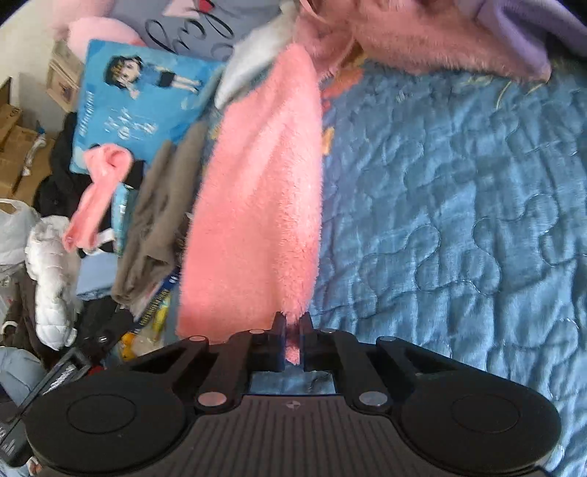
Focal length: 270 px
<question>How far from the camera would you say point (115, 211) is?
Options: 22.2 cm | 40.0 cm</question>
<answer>40.0 cm</answer>
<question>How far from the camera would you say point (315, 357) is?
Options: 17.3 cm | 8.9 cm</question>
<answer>8.9 cm</answer>
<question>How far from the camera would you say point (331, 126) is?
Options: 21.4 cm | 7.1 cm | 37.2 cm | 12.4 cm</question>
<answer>21.4 cm</answer>
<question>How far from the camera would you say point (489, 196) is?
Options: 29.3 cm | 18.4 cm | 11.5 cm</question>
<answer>11.5 cm</answer>
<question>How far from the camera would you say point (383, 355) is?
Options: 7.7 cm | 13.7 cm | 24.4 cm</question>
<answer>7.7 cm</answer>
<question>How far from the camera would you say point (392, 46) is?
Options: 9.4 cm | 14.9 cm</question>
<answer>14.9 cm</answer>
